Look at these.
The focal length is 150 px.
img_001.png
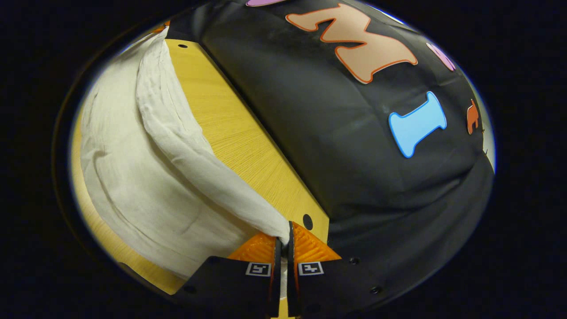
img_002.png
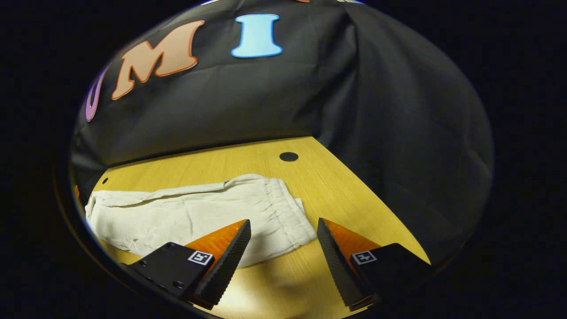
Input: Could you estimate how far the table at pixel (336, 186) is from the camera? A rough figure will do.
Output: Approx. 30 centimetres
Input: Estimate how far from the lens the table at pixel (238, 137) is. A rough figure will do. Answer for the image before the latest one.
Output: Approx. 34 centimetres
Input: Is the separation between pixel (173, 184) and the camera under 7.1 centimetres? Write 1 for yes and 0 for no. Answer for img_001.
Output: 0
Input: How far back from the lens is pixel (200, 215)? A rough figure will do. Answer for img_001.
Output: Approx. 13 centimetres
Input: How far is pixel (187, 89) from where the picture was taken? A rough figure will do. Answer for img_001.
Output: Approx. 24 centimetres
